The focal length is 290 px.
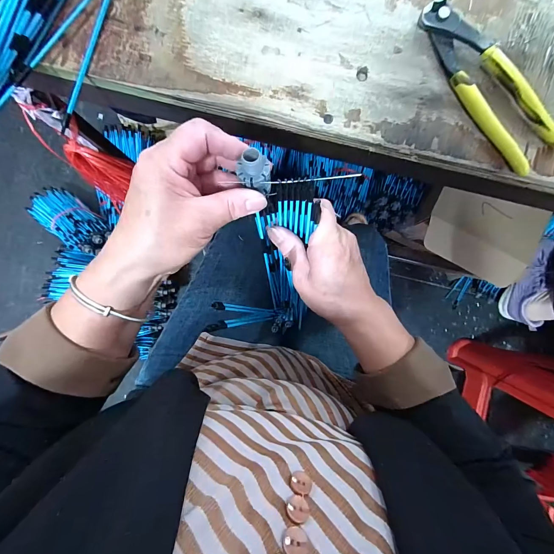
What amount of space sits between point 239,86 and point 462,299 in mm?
1085

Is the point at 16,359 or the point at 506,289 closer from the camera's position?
the point at 16,359

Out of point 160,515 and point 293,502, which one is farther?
point 293,502

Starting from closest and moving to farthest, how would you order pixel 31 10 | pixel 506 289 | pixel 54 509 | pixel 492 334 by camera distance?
pixel 54 509
pixel 31 10
pixel 506 289
pixel 492 334

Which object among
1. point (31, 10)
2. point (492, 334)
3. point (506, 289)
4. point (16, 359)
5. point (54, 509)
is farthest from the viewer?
point (492, 334)

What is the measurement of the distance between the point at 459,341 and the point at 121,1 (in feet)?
4.024

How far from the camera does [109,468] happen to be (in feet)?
0.481

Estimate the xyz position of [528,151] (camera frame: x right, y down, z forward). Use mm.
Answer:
(228, -114, 265)

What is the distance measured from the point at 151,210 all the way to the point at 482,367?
3.407 feet

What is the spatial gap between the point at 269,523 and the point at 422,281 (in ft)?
3.328

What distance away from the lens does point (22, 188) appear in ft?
3.550

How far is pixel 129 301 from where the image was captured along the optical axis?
0.686ft

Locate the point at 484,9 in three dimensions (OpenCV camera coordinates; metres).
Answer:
(0.190, -0.244, 0.269)

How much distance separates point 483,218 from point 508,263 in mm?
126

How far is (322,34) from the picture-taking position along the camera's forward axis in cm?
26.7

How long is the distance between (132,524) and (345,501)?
0.105 meters

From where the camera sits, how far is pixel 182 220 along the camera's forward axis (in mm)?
187

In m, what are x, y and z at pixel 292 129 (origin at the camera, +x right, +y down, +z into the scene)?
(0.014, -0.135, 0.269)

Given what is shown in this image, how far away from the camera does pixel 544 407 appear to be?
2.237 feet

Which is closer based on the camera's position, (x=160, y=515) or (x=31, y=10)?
(x=160, y=515)

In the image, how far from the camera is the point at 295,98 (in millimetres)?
263

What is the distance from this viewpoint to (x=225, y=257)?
40.9cm

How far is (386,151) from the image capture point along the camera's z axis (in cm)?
26.8
